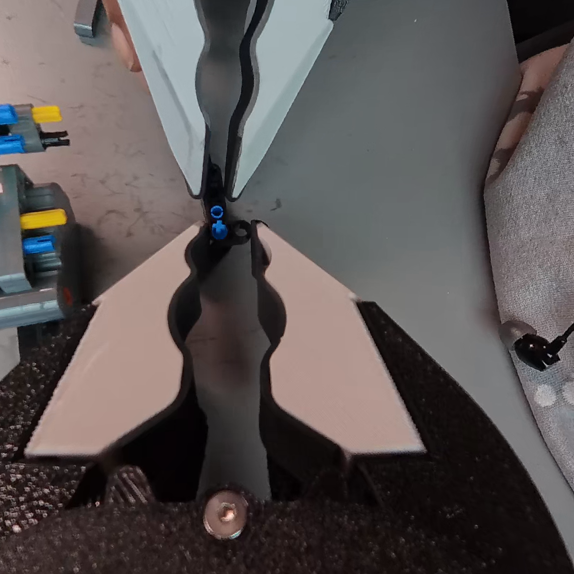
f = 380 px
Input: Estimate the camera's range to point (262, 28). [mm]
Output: 111 millimeters.
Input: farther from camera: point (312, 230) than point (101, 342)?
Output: Yes.
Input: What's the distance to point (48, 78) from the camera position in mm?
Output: 155 millimeters.
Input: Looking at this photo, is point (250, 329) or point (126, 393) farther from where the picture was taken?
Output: Point (250, 329).
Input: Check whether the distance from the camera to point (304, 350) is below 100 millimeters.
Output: Yes.
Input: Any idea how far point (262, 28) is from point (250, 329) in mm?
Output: 105 millimeters.
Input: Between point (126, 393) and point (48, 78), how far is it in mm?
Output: 160 millimeters.
